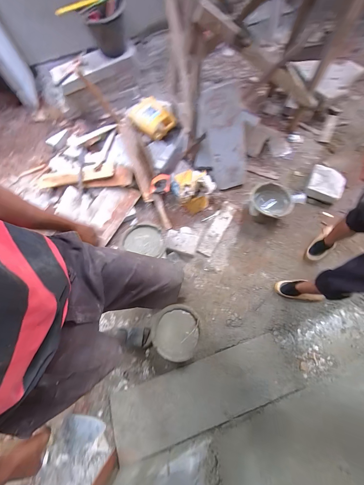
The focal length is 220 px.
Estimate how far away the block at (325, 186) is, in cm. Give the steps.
Edges: (308, 178), (343, 191)
Actual size ≈ 26.2 cm
Apparent size = √((343 − 308)² + (191 − 178)²) = 37 px
Depth = focal length × actual size / apparent size = 220 × 26.2 / 37 = 155.8 cm
